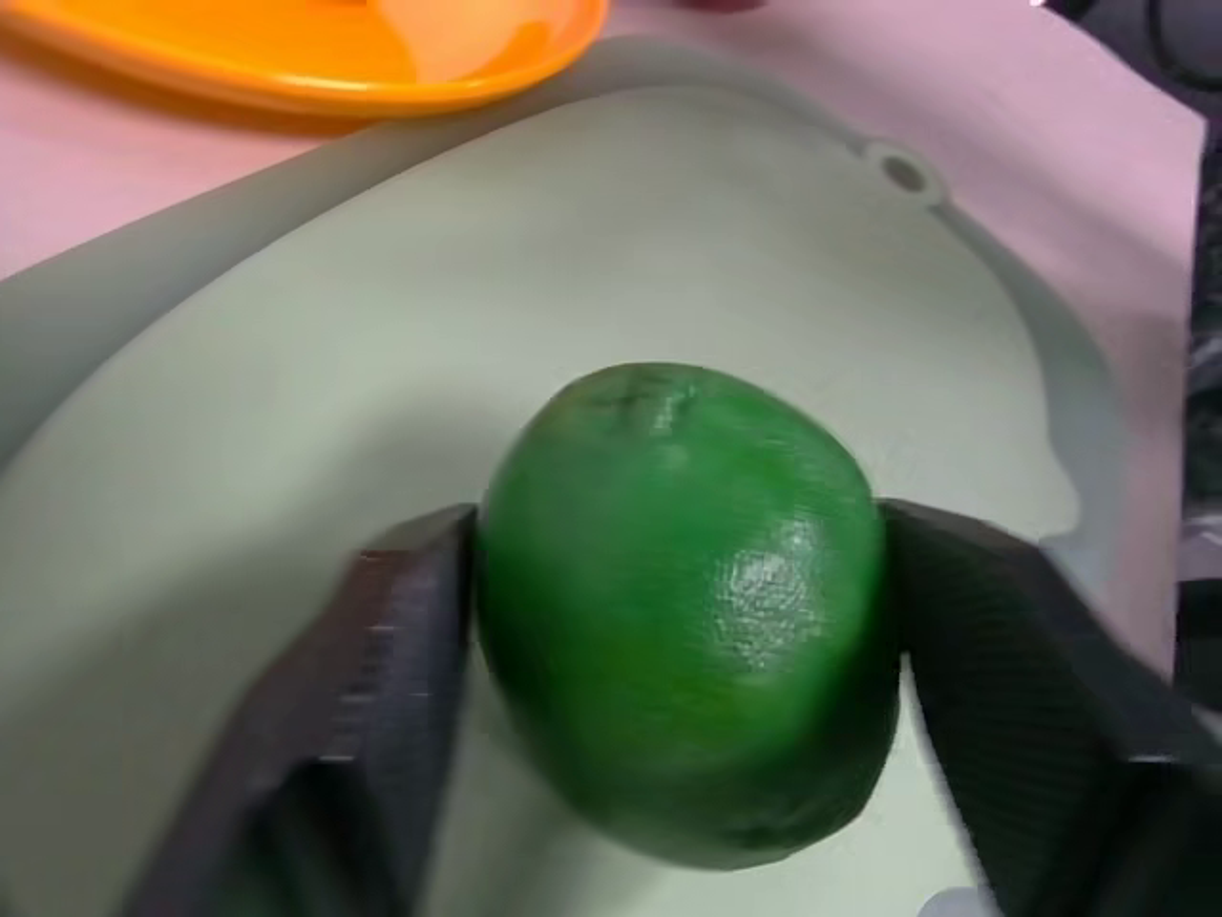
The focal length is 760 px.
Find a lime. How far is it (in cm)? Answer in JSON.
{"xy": [690, 612], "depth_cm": 7.7}
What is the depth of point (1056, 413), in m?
0.224
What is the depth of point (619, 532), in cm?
8.1
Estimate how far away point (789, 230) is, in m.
0.225
